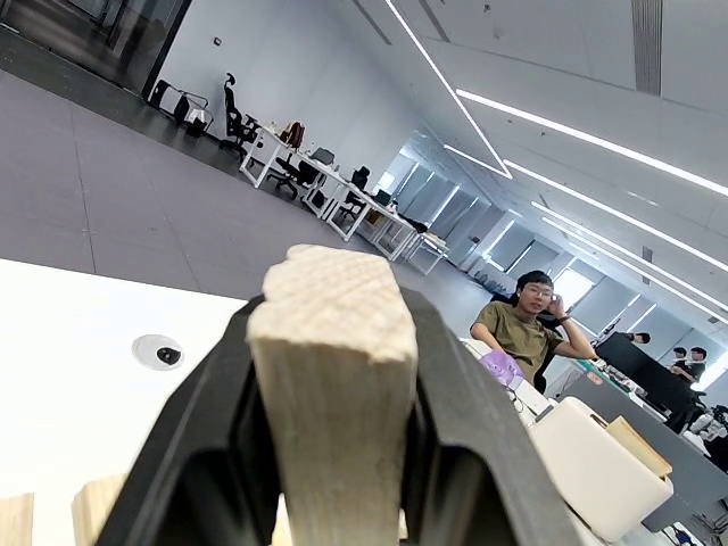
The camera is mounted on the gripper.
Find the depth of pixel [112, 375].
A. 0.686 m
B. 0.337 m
B.
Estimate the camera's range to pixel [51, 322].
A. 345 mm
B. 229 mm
A.
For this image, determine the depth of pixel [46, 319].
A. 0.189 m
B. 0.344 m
B.
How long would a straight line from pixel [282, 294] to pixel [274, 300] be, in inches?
0.1 in
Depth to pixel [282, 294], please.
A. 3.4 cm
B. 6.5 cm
B.
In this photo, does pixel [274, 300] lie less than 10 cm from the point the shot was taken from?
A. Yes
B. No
A.
